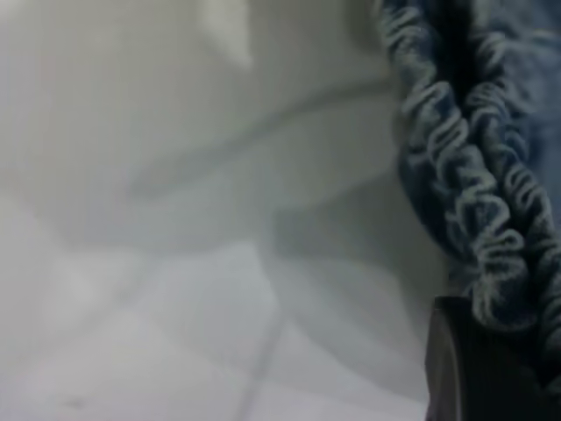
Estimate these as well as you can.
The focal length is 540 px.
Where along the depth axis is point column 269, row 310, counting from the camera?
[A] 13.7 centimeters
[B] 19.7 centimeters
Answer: [B]
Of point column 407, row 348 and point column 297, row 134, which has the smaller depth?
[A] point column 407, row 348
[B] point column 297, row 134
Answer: [B]
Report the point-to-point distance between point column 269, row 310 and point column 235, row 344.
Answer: 1.8 centimeters
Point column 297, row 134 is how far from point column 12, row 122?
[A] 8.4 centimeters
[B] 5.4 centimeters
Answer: [A]
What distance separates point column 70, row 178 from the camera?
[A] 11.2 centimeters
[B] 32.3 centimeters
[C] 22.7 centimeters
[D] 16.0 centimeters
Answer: [D]
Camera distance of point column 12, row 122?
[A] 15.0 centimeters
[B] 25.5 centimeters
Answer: [A]
